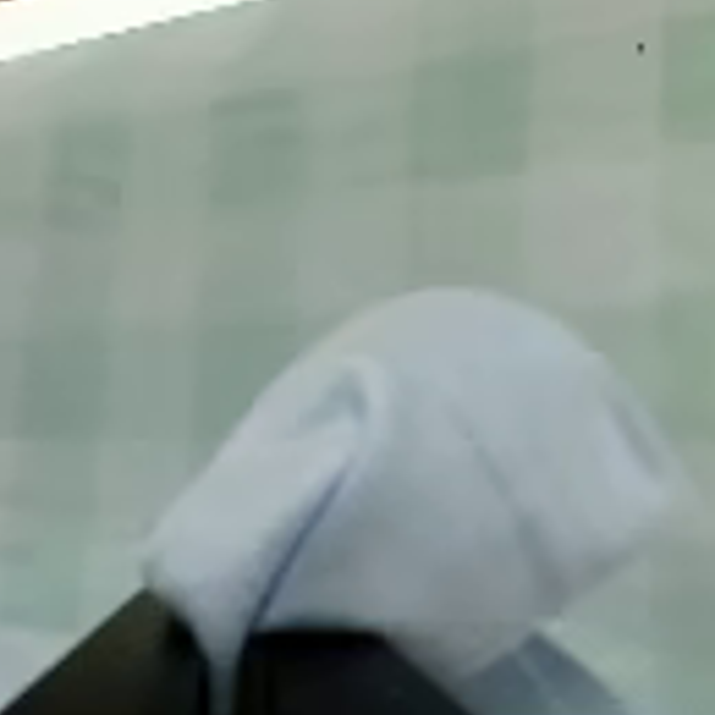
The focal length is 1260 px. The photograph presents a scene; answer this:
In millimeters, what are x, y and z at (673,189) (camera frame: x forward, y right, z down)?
(361, 87, -47)

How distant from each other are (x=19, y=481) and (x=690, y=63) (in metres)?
0.266

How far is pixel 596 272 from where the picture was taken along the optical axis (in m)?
0.366

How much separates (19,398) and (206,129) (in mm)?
122

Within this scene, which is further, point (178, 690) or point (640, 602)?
point (640, 602)

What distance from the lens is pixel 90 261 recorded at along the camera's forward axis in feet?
1.500

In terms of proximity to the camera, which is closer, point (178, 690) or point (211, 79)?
point (178, 690)

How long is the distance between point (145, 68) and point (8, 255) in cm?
9.0

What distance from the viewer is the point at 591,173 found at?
37.3cm

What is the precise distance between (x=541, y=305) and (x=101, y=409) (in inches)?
6.40

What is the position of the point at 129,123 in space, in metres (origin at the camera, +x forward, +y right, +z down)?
(0.462, -0.085, -0.087)

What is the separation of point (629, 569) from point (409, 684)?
0.699 ft

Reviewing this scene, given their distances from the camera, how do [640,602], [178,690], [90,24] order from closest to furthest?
1. [178,690]
2. [640,602]
3. [90,24]

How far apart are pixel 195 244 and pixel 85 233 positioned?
0.170 feet

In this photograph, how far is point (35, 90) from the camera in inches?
19.27

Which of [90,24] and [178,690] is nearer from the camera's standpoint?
[178,690]

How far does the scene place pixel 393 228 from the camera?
40.0 cm

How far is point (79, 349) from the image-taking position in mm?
452

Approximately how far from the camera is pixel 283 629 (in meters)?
0.156

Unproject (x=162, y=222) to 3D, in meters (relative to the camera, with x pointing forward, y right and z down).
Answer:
(0.445, -0.070, -0.048)

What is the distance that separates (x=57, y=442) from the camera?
44.7 centimetres

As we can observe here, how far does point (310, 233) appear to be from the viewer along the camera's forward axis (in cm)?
41.4

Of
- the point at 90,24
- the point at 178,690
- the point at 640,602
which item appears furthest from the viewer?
the point at 90,24
